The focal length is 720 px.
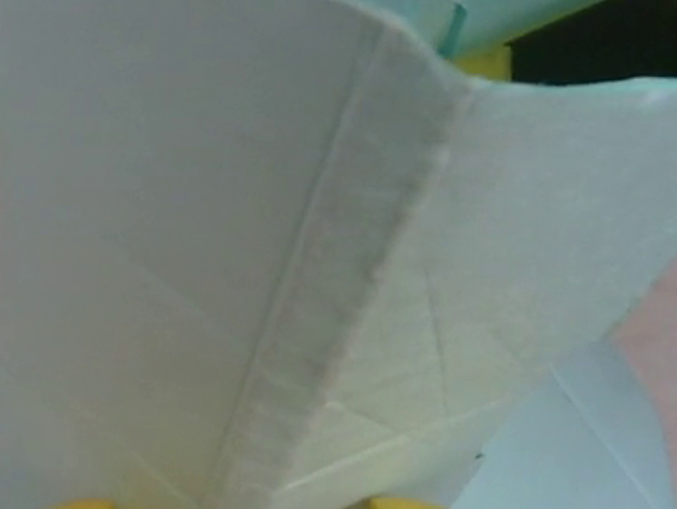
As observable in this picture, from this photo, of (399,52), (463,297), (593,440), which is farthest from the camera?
(593,440)

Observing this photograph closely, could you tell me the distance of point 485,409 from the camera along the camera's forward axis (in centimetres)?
10.4

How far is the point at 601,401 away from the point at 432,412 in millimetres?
265

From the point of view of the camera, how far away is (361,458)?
0.084 metres

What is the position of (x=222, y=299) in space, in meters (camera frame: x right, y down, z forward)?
(-0.011, 0.004, 0.066)

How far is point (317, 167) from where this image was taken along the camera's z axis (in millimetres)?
55

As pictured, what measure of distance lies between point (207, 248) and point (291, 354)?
12mm

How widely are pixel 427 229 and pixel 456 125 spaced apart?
0.39 inches

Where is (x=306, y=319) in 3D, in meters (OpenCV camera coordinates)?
(-0.003, 0.006, 0.062)

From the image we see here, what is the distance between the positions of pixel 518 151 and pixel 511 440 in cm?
24.9

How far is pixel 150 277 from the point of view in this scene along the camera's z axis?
2.81 inches

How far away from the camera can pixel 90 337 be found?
82 millimetres

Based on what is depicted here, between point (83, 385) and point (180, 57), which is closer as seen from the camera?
point (180, 57)

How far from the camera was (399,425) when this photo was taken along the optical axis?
85 millimetres

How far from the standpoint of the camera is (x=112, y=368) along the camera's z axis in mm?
81

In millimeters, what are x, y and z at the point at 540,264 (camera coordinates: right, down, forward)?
(21, 1, 79)

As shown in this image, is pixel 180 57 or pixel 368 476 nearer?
pixel 180 57

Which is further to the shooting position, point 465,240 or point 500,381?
point 500,381

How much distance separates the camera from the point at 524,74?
169mm

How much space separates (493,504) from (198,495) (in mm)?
207

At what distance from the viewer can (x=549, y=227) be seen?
7.4 centimetres

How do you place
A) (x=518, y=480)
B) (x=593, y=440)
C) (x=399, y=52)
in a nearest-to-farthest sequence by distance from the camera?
(x=399, y=52) < (x=518, y=480) < (x=593, y=440)
